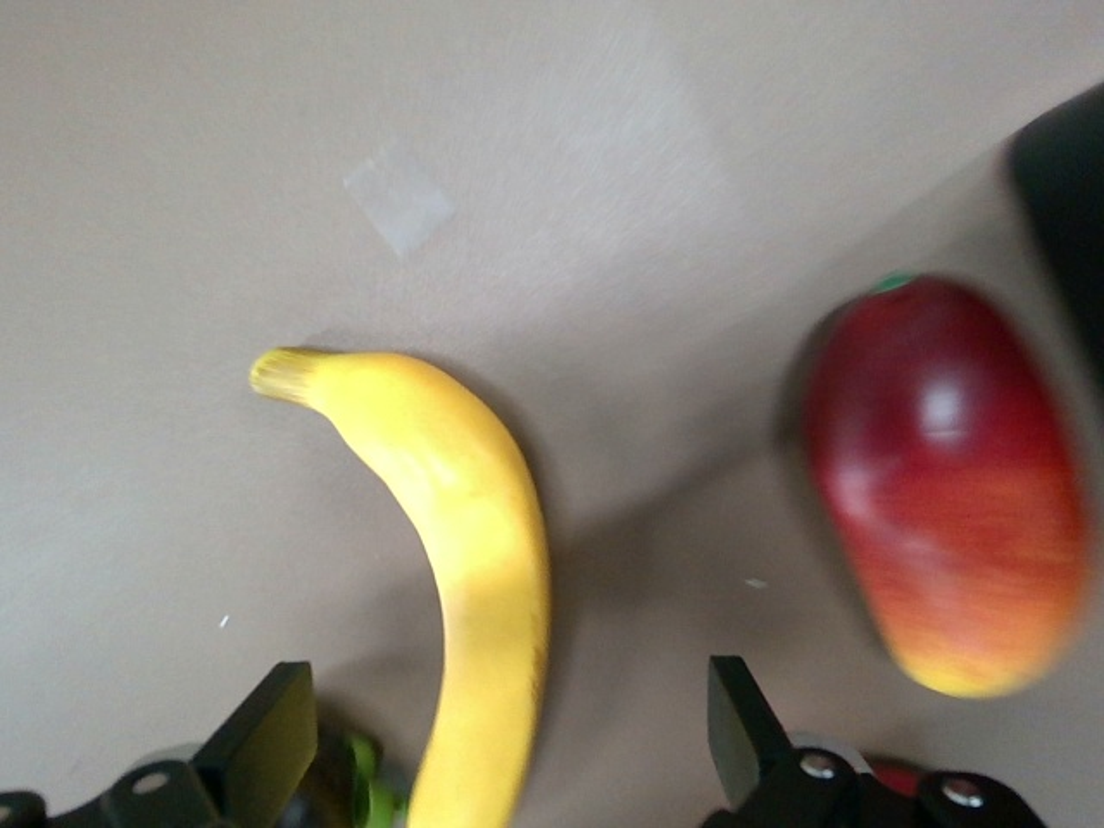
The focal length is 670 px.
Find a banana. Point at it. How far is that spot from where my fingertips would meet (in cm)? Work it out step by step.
Where the fingertips would meet: at (515, 674), depth ≈ 16.4 cm
Banana: at (423, 432), depth ≈ 19.5 cm
Forward = object depth - fingertip depth = 19.5 - 16.4 = 3.1 cm
Right of the fingertips ≈ -2.9 cm
Down from the fingertips ≈ -5.9 cm
Straight-line distance = √(forward² + right² + down²) = √(3.1² + (-2.9)² + (-5.9)²) = 7.3 cm
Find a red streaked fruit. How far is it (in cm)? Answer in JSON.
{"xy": [934, 435], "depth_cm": 15.8}
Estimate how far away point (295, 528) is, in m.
0.232
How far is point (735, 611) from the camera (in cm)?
22.8
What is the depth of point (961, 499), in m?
0.160
